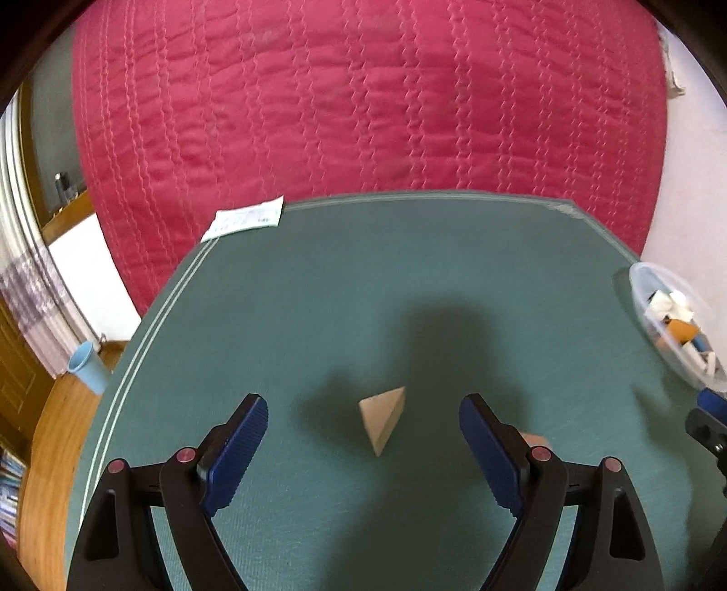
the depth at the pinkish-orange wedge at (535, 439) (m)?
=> 0.15 m.
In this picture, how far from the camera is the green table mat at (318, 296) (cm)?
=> 27 cm.
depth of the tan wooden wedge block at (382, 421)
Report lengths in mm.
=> 143 mm.
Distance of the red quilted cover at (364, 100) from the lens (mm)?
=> 399 mm.
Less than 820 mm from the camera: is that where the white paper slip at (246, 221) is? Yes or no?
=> Yes.
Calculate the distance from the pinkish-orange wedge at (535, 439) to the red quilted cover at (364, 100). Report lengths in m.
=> 0.55 m.
